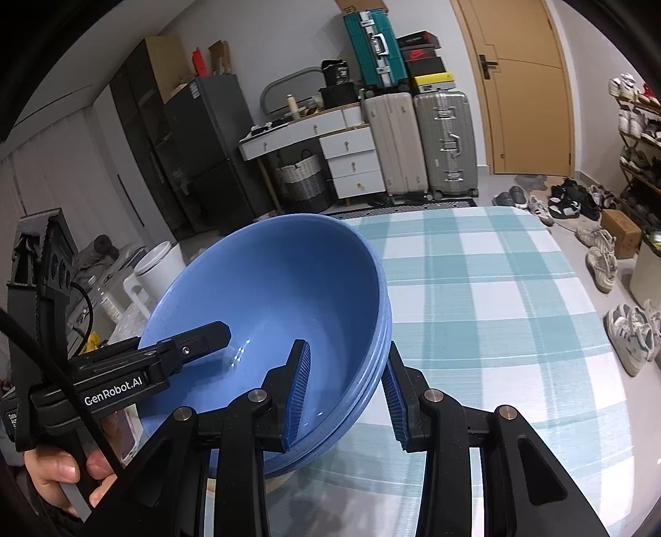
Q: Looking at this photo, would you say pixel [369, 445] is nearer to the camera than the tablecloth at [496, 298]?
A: Yes
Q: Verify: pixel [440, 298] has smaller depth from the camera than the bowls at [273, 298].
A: No
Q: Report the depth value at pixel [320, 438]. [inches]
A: 3.3 inches
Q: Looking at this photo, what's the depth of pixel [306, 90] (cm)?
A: 174.8 centimetres
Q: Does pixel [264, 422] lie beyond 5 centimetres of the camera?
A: Yes
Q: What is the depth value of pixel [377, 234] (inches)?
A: 23.3 inches
